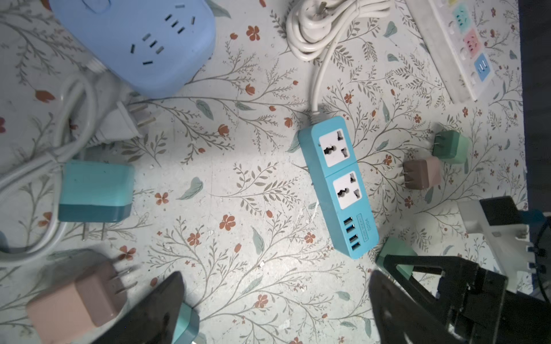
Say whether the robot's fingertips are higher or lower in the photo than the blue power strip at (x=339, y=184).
lower
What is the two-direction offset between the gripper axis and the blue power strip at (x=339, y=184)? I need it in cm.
right: 7.6cm / down: 2.5cm
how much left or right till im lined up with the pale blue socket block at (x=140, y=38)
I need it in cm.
left: 10.7cm
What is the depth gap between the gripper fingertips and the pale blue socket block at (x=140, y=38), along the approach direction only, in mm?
~126mm
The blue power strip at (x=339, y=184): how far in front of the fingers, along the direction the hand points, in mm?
~132mm
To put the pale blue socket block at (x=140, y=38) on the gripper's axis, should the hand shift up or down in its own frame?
up
